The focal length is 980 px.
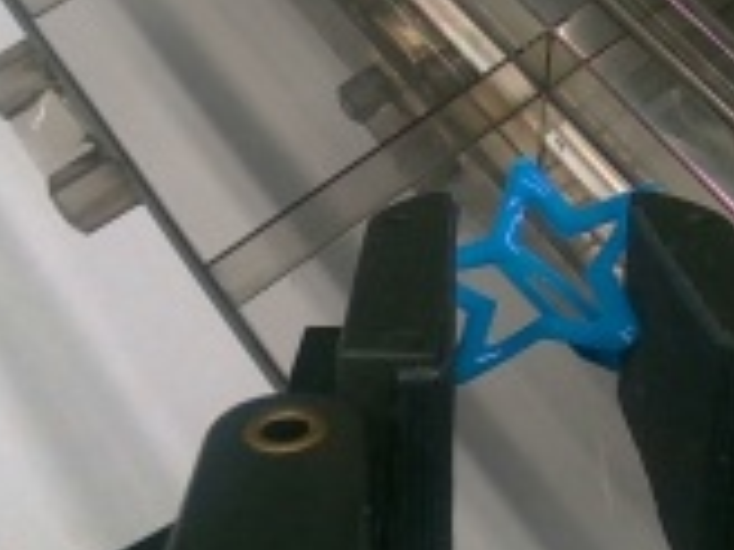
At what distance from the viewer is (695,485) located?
2.99 inches

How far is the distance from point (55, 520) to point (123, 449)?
0.02 m

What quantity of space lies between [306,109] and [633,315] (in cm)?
17.2

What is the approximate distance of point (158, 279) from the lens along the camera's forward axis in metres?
0.23

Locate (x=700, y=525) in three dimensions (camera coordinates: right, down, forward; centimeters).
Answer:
(2.6, 2.0, 7.6)

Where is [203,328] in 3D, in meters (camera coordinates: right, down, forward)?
(-0.037, 0.012, 0.229)

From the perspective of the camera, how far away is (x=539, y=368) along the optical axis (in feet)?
0.72

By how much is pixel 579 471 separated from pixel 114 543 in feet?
0.33

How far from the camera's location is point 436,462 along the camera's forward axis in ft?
0.25

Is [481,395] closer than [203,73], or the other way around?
[481,395]

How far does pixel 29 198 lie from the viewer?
246mm

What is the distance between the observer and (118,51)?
26.1 centimetres

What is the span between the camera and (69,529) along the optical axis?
0.704 feet

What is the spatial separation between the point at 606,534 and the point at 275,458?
0.506ft

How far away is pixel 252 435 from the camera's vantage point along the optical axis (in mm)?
71

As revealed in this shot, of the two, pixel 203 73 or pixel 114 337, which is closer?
pixel 114 337

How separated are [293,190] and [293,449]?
176mm

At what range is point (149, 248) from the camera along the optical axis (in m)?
0.24

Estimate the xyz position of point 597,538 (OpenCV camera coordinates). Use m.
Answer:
(0.049, 0.055, 0.205)
